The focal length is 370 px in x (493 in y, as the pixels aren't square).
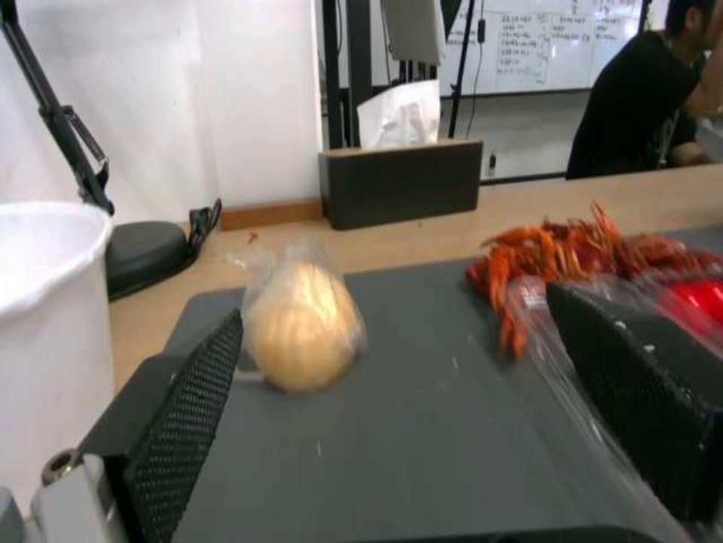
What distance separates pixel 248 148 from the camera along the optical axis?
0.524 m

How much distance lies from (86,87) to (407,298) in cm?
49.6

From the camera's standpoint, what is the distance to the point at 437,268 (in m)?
0.389

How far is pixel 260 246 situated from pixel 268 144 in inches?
4.95

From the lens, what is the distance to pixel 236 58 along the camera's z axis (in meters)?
0.491

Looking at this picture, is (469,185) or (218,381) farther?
(469,185)

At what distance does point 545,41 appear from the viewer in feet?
7.958

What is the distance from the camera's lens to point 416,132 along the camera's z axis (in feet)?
1.760

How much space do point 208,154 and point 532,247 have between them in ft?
1.485

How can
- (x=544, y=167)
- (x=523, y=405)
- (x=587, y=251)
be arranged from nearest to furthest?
(x=523, y=405) < (x=587, y=251) < (x=544, y=167)

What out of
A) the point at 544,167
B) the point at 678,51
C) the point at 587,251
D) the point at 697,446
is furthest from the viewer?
the point at 544,167

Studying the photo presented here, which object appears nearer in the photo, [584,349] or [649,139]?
[584,349]

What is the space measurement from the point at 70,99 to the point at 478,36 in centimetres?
237.4

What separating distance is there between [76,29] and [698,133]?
196.7 centimetres

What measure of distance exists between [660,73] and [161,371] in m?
1.962

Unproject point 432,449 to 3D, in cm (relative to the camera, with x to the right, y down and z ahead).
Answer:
(4.0, 7.3, 20.3)

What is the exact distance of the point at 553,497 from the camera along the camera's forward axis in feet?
0.574

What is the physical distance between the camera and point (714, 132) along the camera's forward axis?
1.368 metres

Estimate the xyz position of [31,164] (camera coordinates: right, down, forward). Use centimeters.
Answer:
(-46.0, -11.5, 50.7)

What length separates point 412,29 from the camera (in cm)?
118.9

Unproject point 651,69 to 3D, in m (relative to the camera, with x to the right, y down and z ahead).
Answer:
(1.190, -0.629, 1.482)

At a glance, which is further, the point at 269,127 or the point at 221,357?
the point at 269,127

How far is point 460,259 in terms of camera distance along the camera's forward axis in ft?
1.310
